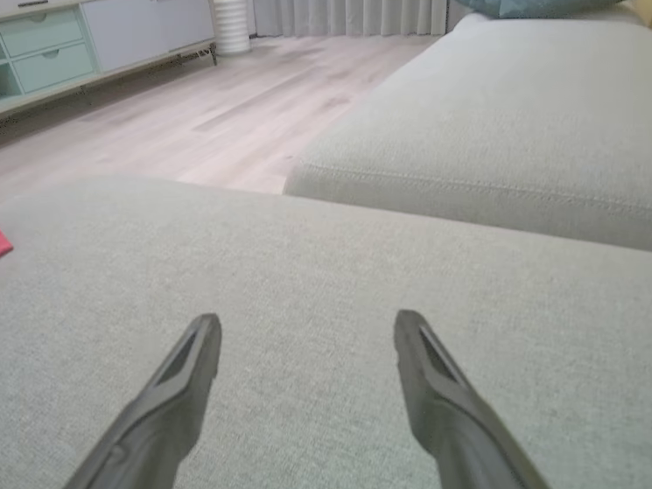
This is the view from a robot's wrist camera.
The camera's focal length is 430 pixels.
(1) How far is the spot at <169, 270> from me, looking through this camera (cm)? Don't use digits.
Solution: thirty centimetres
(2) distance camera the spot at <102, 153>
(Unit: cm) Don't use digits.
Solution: one hundred sixty-nine centimetres
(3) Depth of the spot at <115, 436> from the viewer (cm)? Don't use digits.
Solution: seven centimetres
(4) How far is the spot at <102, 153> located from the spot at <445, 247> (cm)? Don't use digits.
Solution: one hundred seventy-two centimetres
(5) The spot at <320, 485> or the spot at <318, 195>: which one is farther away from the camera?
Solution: the spot at <318, 195>
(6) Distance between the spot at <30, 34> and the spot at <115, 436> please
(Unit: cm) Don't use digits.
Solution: two hundred forty-three centimetres
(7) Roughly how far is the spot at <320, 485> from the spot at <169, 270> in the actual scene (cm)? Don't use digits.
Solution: twenty centimetres
